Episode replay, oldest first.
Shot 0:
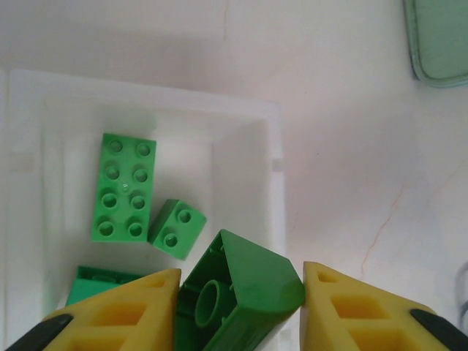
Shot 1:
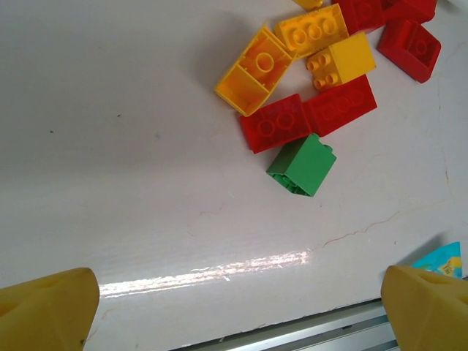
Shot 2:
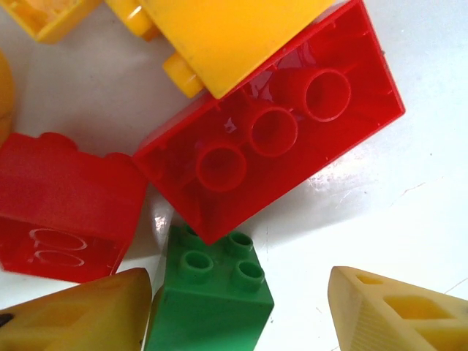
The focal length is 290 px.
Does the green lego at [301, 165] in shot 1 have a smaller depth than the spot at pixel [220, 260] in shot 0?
No.

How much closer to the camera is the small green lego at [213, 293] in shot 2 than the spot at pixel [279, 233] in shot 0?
79 mm.

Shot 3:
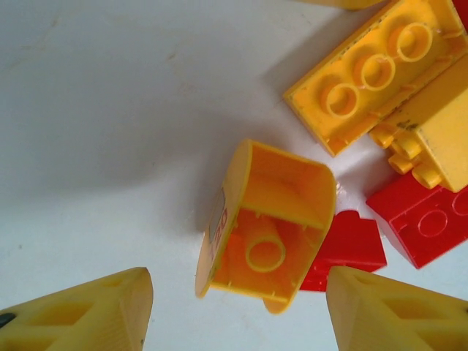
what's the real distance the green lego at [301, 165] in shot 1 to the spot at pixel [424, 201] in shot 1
181 mm.

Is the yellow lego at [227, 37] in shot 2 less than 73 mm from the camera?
Yes.

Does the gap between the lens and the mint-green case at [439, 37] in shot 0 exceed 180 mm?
Yes.

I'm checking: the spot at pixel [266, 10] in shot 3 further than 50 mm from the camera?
Yes.

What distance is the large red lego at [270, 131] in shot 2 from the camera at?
76 mm.

